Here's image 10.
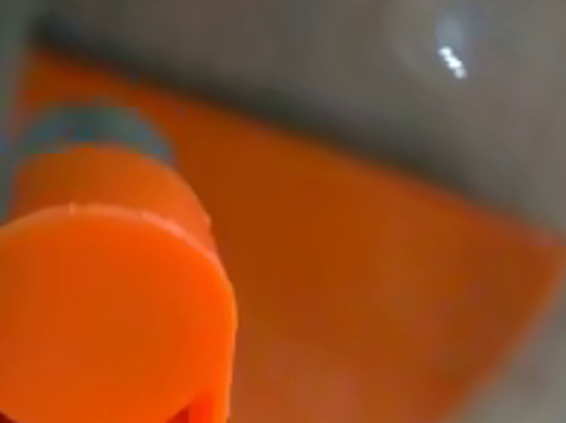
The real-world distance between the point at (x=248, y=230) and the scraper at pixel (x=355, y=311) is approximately 0.9in.
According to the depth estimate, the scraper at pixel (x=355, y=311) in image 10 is 6.1in from the camera.
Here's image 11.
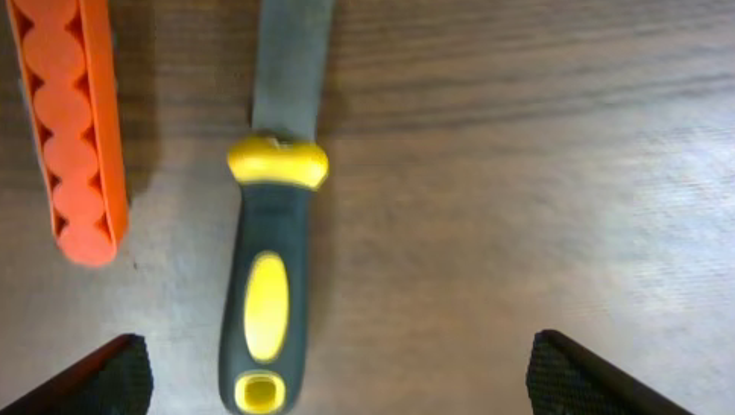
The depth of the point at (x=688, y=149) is 5.8in.
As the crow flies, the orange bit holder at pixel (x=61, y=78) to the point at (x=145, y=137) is 1.3in.
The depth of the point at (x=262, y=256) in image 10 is 5.9in.
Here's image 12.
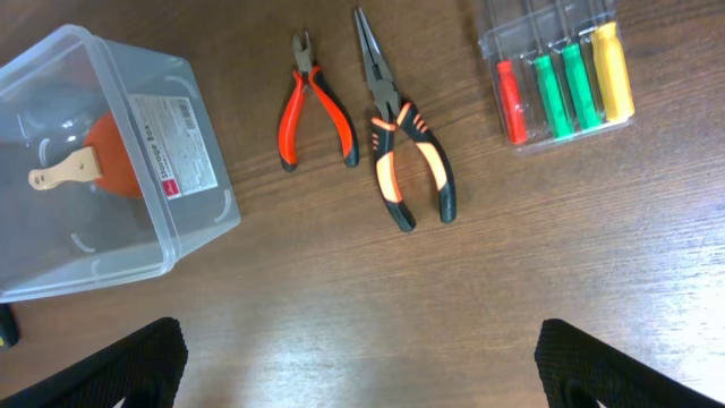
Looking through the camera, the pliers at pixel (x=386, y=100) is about 10.5in away.
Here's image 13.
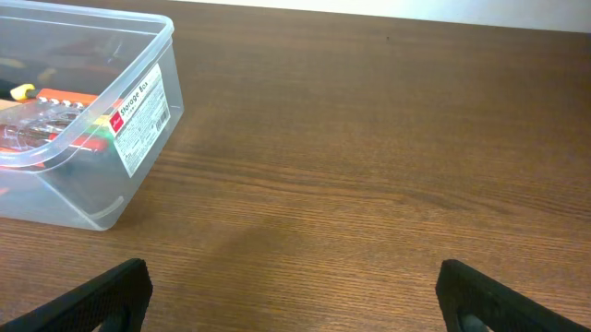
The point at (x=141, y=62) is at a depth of 9.0in.
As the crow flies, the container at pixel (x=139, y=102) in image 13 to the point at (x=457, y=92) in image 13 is 14.8in.
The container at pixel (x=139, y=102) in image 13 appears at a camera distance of 9.4in.
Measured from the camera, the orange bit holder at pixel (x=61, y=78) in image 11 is 4.1in away.
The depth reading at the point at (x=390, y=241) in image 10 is 6.0in.
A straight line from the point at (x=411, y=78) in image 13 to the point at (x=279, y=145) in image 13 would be 8.8in long.
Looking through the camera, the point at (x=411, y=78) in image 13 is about 16.1in away.
